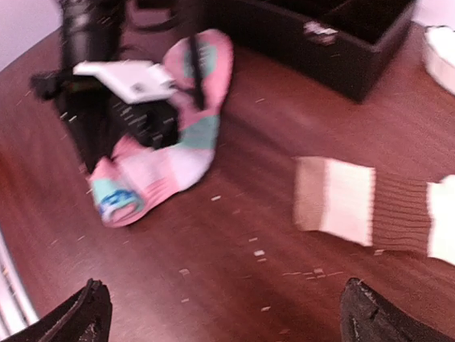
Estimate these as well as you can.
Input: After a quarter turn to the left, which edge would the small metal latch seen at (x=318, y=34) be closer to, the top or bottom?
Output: top
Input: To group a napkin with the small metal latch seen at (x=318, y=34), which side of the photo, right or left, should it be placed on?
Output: right
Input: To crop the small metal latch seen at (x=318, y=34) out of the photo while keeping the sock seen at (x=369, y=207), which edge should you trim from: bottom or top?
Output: top
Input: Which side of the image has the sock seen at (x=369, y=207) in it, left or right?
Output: right
